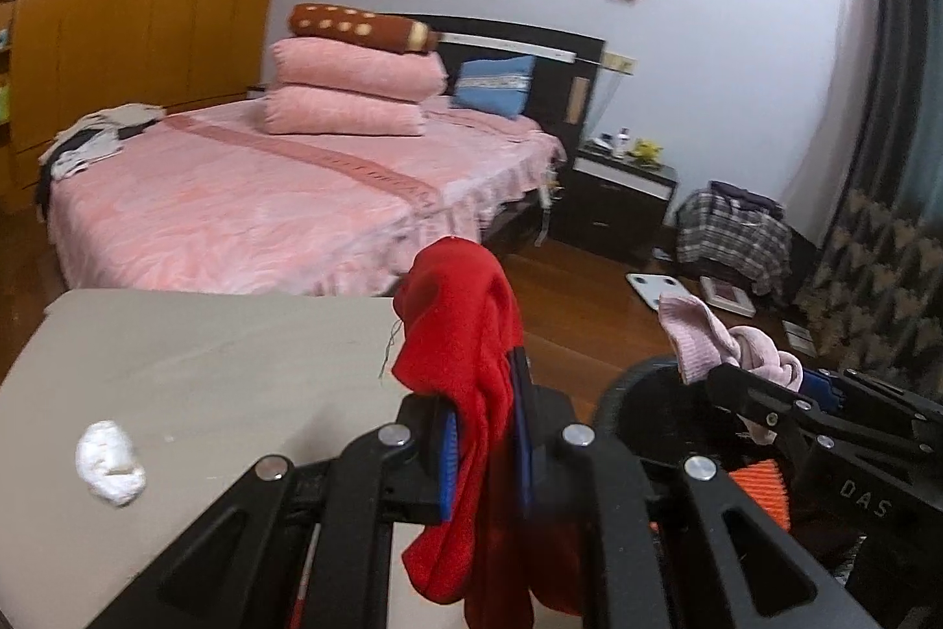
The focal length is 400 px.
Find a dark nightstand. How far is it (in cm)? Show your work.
Position in the image: (613, 205)
Edge pixels: (563, 190), (663, 219)
Size in pixels = sqrt((663 - 563)^2 + (219 - 190)^2) = 104 px
Real size: about 49.0 cm
Depth = focal length * real size / size in pixels = 400 * 49.0 / 104 = 188.5 cm
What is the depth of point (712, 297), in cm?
164.8
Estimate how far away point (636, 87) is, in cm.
187.2
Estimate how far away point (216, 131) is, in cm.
117.9
